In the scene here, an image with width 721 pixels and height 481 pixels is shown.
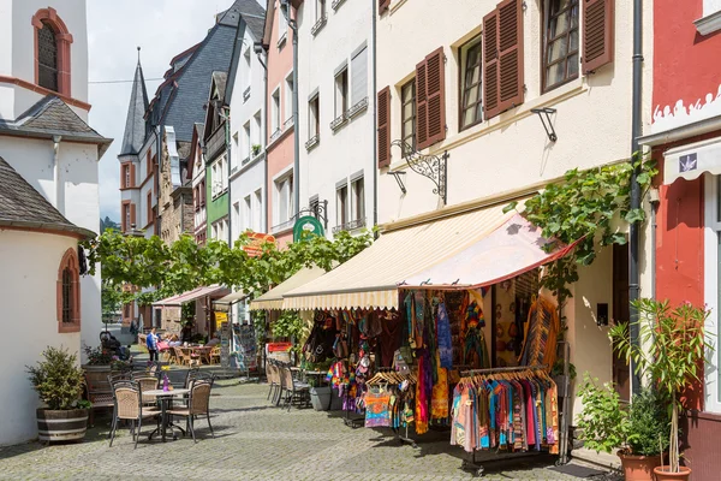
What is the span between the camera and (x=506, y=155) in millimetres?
11266

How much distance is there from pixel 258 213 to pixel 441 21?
14.9 metres

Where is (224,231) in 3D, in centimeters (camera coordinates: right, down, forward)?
(-561, -37, 3400)

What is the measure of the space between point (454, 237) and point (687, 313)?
157 inches

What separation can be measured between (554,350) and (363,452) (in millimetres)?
2887

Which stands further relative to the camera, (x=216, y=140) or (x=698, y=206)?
(x=216, y=140)

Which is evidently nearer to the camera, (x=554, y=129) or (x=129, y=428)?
(x=554, y=129)

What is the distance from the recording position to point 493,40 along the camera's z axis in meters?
11.6

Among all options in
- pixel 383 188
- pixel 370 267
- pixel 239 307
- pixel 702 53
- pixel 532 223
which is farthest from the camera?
pixel 239 307

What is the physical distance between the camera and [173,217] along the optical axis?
47344 mm

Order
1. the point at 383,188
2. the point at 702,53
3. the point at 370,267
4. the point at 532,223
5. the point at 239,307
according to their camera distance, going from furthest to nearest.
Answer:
1. the point at 239,307
2. the point at 383,188
3. the point at 370,267
4. the point at 532,223
5. the point at 702,53

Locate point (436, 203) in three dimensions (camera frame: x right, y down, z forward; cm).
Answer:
(125, -60, 1352)

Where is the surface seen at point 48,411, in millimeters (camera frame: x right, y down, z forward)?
(-4741, 2604, 12578)

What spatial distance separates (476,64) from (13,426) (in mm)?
9083

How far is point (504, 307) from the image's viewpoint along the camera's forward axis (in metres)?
12.2

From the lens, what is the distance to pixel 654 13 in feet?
27.7

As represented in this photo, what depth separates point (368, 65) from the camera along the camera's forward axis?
1697 centimetres

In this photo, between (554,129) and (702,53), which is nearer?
(702,53)

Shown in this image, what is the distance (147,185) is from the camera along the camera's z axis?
191 feet

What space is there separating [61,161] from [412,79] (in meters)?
7.71

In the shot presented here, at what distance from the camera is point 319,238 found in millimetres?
17188

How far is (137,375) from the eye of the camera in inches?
599

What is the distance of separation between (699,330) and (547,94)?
12.4 feet
